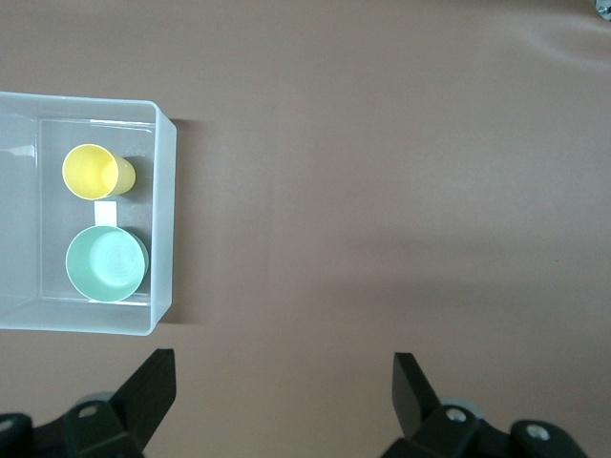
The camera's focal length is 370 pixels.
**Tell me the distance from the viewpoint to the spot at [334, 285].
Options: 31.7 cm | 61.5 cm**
61.5 cm

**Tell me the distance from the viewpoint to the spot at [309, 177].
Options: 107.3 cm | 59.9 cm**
59.9 cm

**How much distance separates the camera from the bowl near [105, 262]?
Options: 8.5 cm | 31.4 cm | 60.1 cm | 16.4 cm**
60.1 cm

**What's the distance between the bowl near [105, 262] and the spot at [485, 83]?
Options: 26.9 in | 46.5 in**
26.9 in

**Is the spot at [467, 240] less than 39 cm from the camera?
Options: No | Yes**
No

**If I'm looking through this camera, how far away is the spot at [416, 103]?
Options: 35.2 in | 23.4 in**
23.4 in

